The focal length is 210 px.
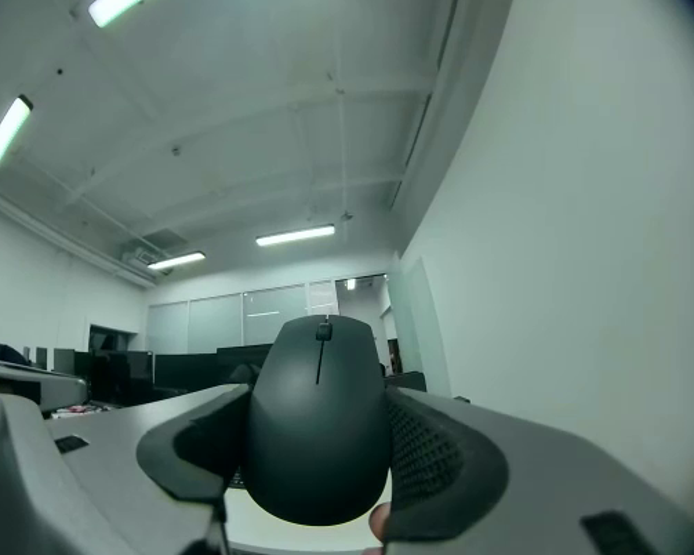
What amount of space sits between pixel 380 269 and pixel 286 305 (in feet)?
6.46

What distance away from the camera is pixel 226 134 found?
227.3 cm

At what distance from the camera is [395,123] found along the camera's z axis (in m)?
2.77

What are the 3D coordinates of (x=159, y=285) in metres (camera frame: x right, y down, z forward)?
(-4.586, 0.168, 3.909)

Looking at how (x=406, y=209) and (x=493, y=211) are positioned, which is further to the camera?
(x=406, y=209)

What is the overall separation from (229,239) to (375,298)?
11.683ft

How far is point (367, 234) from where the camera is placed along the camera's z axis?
14.582ft

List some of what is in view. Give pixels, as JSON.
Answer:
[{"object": "mouse", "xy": [319, 419]}]

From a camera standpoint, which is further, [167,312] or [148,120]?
[167,312]

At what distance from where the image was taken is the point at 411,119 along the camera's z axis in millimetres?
2731

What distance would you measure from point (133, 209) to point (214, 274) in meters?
2.20

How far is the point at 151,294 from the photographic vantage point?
383.0cm

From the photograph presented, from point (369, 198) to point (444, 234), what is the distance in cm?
241.1

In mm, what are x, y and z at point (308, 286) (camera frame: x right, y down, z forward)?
(-748, 176, 4001)

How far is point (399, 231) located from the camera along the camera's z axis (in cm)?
446.7

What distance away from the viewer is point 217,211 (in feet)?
10.77

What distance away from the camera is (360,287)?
4.50m

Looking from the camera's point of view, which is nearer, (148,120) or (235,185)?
(148,120)
